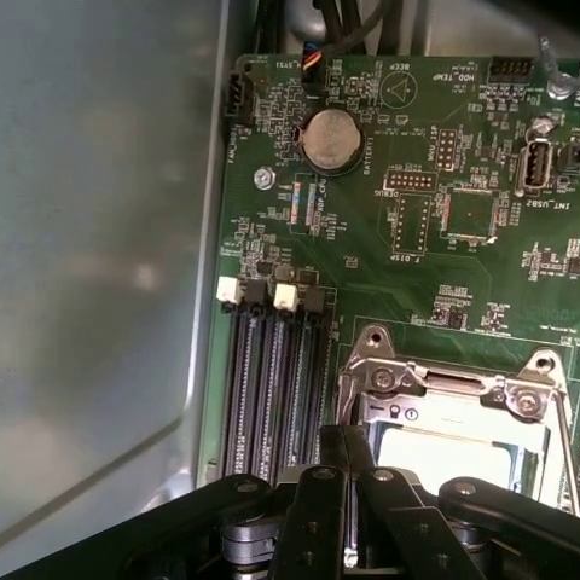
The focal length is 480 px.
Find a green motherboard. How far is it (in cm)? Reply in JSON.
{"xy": [481, 268], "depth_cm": 15.8}
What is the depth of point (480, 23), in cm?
16.5
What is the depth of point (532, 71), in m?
0.150
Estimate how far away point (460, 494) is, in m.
0.108
